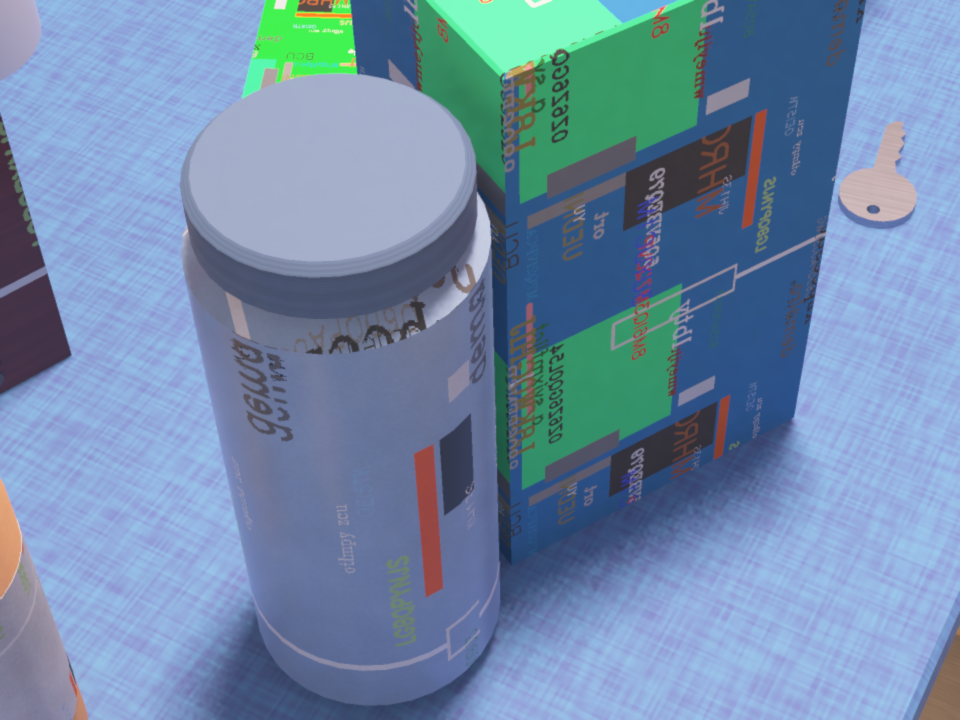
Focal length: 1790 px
Q: What's the depth of the jar seen at column 351, row 377 in this frame?
A: approximately 34 centimeters
Q: Say the depth of the key seen at column 880, row 187.
A: approximately 54 centimeters
Q: which one closer to camera, the surface at column 534, row 196 or the surface at column 119, row 163?
A: the surface at column 534, row 196
Q: Camera distance of the surface at column 429, row 220?
A: approximately 32 centimeters
Q: From the camera, how far is the surface at column 367, row 205?
A: approximately 33 centimeters
